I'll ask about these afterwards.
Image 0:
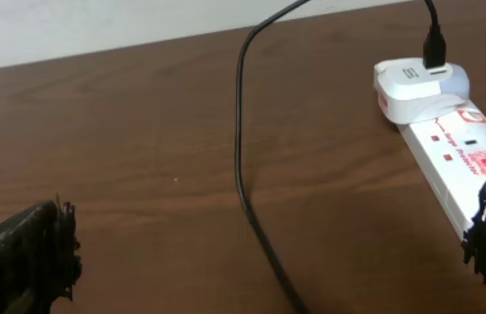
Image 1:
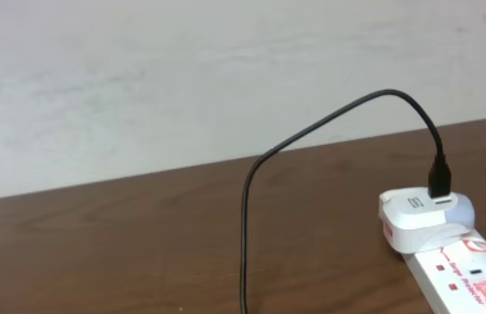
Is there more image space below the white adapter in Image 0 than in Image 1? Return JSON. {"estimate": "yes"}
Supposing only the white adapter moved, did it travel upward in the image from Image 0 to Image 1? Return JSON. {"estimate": "no"}
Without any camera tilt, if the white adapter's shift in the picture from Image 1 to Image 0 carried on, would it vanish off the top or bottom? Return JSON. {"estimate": "top"}
